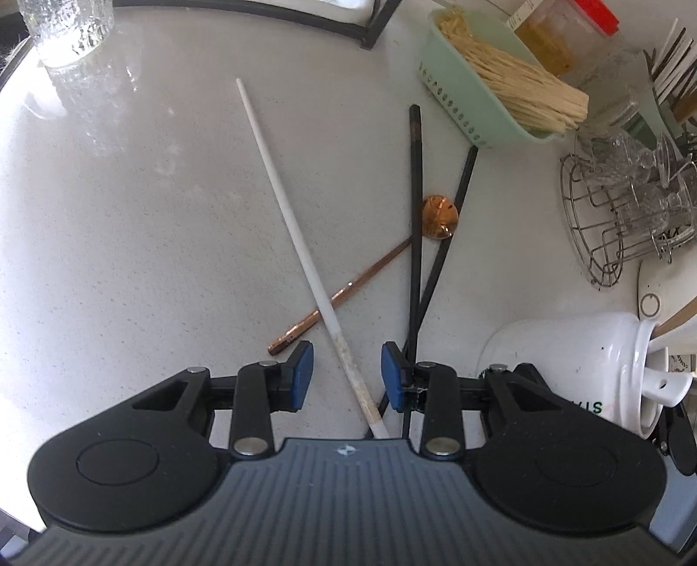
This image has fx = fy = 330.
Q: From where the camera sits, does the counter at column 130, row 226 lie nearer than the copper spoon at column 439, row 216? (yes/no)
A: yes
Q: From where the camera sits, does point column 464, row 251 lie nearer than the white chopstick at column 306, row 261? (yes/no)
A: no
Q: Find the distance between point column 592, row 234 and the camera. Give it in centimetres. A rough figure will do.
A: About 31 centimetres from the camera.
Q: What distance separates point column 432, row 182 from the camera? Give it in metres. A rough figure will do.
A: The depth is 0.23 metres.
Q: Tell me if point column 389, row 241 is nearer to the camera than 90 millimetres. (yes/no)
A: no
